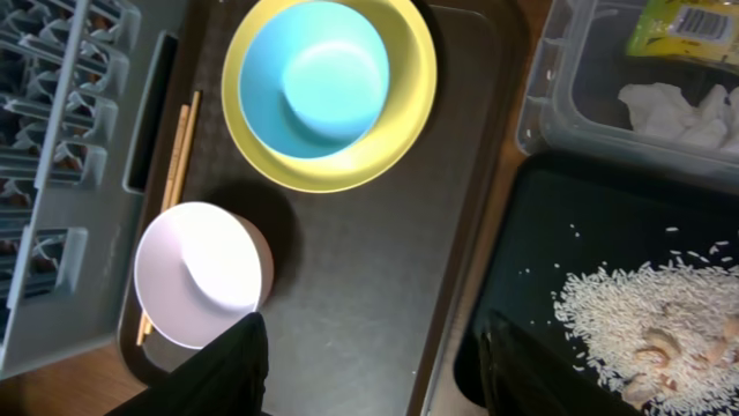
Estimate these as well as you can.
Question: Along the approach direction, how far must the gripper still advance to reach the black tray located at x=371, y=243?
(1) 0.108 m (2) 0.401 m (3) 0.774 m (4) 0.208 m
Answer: (4) 0.208 m

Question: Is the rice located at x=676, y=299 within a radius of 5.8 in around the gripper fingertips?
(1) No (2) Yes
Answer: (1) No

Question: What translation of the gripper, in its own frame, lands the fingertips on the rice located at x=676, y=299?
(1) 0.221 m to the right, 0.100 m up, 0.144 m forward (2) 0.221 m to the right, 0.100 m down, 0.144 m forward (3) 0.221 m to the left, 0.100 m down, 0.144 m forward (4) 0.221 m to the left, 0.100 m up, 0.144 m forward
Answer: (2) 0.221 m to the right, 0.100 m down, 0.144 m forward

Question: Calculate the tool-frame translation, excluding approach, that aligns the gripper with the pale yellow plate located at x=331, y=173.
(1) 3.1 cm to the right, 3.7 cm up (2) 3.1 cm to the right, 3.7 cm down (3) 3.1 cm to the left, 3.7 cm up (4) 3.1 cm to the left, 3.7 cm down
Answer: (4) 3.1 cm to the left, 3.7 cm down

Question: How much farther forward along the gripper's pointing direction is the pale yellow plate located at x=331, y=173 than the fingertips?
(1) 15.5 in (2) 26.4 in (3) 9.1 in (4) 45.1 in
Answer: (3) 9.1 in

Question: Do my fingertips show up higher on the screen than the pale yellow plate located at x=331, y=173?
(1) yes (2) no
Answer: (2) no

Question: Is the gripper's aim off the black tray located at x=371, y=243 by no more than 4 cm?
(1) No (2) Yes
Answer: (1) No

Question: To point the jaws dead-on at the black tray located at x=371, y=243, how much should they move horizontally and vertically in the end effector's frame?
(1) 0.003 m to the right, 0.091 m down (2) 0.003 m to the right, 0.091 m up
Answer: (1) 0.003 m to the right, 0.091 m down

